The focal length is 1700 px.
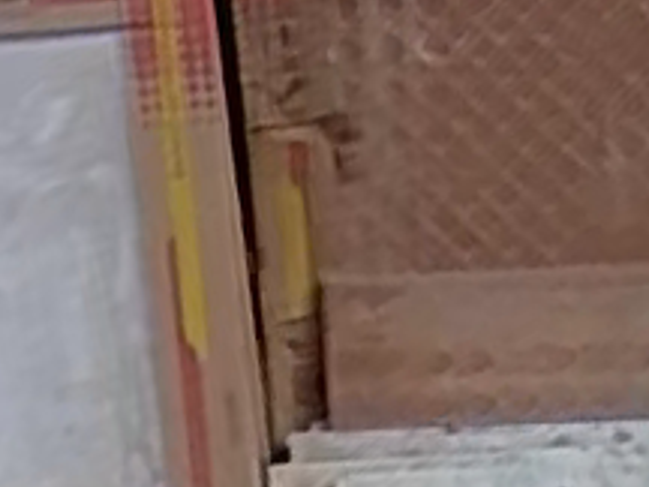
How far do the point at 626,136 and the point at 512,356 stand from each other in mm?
190

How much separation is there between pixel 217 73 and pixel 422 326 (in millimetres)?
248

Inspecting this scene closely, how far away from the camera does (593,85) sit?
1.299 metres

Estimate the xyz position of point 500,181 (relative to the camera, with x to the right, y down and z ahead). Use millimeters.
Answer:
(133, -47, 1287)

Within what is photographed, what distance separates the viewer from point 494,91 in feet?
4.173

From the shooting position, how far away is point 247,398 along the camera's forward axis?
49.96 inches

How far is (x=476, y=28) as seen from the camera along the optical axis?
1277mm

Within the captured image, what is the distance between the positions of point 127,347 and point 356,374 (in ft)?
0.604

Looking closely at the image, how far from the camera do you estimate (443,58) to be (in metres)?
1.273

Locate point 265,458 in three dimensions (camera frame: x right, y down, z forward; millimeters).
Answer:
(-44, 162, 1284)

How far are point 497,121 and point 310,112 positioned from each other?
0.454 ft

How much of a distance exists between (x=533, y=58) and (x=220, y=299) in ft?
0.989

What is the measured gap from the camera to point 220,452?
4.023ft

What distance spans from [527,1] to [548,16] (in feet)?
0.064

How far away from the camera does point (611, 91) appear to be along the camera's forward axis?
1298 millimetres

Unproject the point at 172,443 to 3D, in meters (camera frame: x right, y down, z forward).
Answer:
(-0.106, 0.141, 1.202)

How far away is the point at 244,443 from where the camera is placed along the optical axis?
4.082 feet

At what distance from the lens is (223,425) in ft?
4.008
